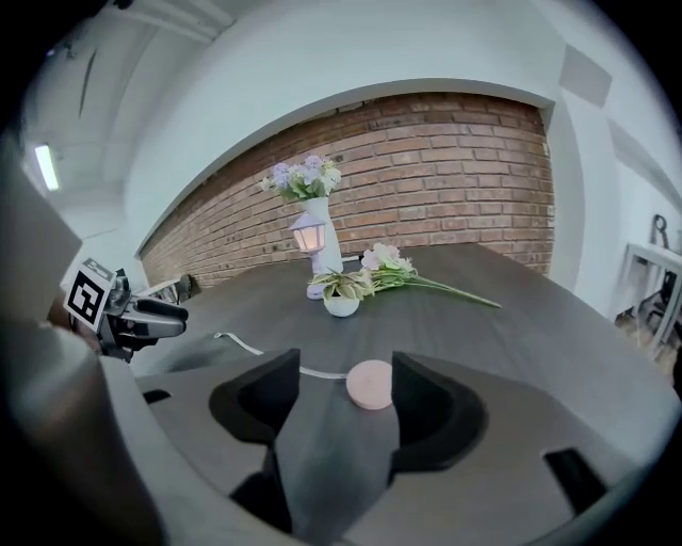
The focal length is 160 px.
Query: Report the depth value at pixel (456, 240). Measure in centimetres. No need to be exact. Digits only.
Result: 61
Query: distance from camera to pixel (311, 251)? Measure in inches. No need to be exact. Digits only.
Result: 13
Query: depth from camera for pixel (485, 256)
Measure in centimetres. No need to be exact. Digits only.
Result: 41
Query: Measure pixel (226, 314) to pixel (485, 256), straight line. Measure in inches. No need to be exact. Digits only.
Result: 30
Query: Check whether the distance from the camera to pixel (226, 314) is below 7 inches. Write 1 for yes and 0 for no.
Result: 0
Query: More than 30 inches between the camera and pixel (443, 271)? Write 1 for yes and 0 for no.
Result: 0
